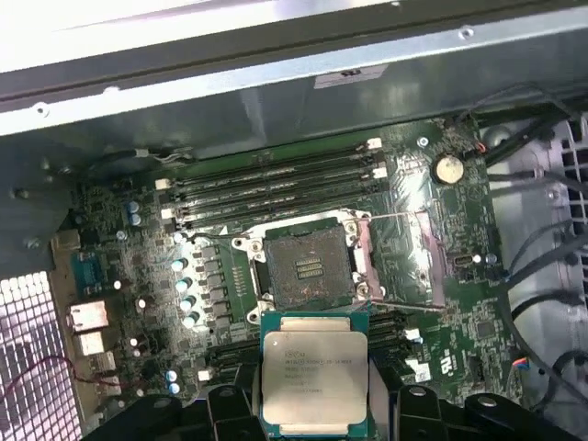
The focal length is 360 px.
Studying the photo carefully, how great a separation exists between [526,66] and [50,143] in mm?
245

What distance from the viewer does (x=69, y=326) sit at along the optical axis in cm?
23.6

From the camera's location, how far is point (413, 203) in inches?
10.64

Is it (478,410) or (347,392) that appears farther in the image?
(347,392)

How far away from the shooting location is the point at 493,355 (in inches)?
10.83

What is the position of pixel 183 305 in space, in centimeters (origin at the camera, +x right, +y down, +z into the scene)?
(-7.9, 5.8, 26.0)

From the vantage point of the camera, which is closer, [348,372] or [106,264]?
[348,372]

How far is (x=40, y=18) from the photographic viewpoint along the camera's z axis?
284 mm

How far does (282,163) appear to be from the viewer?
10.41 inches

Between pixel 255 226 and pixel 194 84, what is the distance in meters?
0.158

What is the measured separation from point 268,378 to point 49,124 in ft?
0.389

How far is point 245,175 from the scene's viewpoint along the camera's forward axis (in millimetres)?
265

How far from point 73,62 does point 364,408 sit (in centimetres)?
16.1

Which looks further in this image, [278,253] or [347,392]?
[278,253]

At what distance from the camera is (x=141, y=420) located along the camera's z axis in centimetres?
9.3

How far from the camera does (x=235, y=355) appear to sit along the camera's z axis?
0.875ft

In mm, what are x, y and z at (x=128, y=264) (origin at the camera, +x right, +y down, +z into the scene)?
(-122, 29, 266)

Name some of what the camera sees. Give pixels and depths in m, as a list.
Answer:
- cpu (315, 377): 0.143 m
- socket (307, 268): 0.267 m
